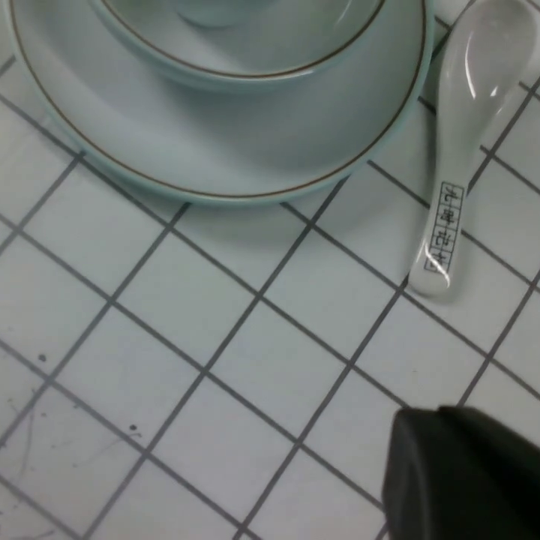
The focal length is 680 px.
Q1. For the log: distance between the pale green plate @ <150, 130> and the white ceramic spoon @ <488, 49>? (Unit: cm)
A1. about 15 centimetres

